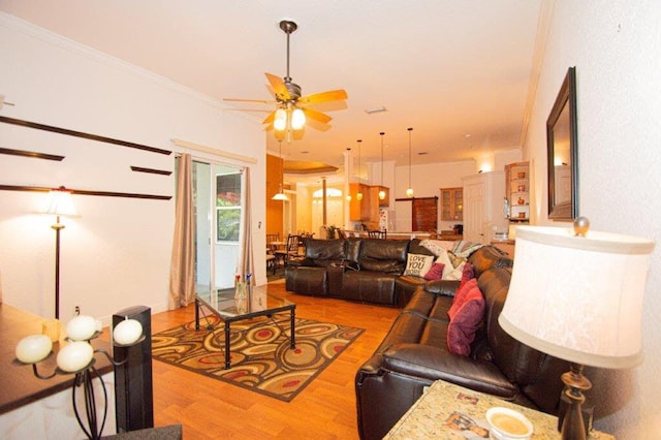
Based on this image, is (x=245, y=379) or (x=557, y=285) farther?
(x=245, y=379)

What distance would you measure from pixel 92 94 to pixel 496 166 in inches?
342

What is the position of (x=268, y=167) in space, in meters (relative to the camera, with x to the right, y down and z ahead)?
(-1.56, -1.30, 7.64)

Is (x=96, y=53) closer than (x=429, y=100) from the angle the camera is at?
Yes

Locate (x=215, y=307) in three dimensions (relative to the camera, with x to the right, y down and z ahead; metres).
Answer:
(-1.12, 0.85, 2.97)

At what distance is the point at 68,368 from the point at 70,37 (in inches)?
157

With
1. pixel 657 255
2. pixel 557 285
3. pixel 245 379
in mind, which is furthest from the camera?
pixel 245 379

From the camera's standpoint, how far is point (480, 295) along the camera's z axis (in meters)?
1.80

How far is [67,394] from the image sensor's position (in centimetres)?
107

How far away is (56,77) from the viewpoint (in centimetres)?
321

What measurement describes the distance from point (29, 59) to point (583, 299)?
181 inches

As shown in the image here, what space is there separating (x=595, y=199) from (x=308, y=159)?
796 cm

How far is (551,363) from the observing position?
3.97 feet

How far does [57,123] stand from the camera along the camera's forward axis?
321cm

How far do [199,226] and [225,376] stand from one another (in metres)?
3.48

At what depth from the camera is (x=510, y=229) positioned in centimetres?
498

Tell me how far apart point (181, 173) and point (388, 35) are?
3248mm

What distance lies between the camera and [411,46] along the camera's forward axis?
11.1 feet

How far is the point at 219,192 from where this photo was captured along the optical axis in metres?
5.48

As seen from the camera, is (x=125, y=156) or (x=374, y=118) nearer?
(x=125, y=156)

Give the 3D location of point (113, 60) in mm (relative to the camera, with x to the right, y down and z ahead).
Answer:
(-2579, -1893, 3635)

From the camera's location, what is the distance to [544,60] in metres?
3.26

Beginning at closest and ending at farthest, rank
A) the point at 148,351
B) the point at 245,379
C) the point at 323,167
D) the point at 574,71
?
1. the point at 148,351
2. the point at 574,71
3. the point at 245,379
4. the point at 323,167
